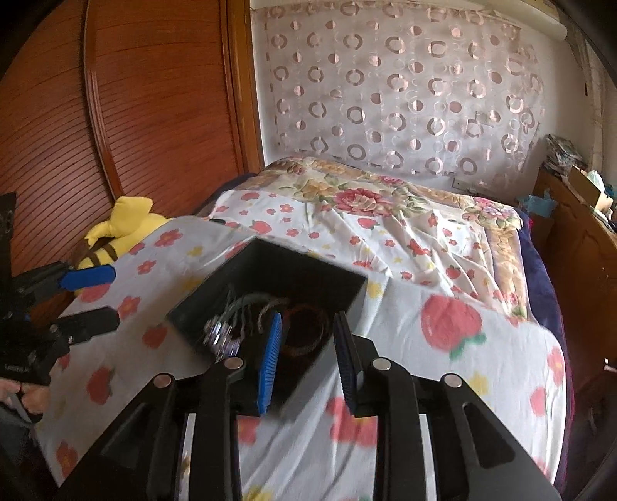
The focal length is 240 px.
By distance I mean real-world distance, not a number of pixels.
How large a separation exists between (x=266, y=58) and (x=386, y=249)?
1.978 m

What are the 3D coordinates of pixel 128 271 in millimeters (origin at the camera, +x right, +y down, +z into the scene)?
(-286, 19, 301)

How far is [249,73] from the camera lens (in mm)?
1538

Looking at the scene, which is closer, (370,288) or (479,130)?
(370,288)

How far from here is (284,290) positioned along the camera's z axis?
9.77 inches

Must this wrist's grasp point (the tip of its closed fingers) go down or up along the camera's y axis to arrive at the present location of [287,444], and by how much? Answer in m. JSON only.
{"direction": "down", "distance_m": 0.104}

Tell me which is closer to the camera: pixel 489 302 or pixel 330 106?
pixel 489 302

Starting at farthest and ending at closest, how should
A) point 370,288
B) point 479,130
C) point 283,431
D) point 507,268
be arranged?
point 479,130 > point 507,268 > point 370,288 > point 283,431

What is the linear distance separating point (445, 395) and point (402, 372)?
0.73 inches

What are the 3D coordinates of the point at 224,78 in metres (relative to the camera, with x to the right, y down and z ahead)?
(-0.405, -0.882, 0.852)

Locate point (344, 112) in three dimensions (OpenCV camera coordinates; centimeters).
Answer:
(29.8, -117.3, 160.8)

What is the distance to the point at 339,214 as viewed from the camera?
853 mm

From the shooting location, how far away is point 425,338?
0.203 m

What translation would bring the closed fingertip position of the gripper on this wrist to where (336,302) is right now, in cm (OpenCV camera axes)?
(2.6, 0.3, 8.6)

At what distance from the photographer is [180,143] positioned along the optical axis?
2.634 feet

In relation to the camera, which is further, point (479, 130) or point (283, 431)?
point (479, 130)

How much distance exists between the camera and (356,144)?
69.01 inches

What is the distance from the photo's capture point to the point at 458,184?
5.096 feet

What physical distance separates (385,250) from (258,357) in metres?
0.676

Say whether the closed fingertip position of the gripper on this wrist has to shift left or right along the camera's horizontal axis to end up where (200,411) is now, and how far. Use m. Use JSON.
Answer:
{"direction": "left", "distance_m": 0.032}

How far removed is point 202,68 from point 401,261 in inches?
44.55

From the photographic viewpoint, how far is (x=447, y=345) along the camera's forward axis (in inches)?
7.61

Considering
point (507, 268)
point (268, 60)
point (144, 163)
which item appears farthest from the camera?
point (268, 60)

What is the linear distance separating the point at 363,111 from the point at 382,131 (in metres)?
0.213

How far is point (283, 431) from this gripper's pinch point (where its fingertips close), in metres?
0.101

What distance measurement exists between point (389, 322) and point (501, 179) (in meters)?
1.938

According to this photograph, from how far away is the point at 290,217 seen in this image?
88.0 cm
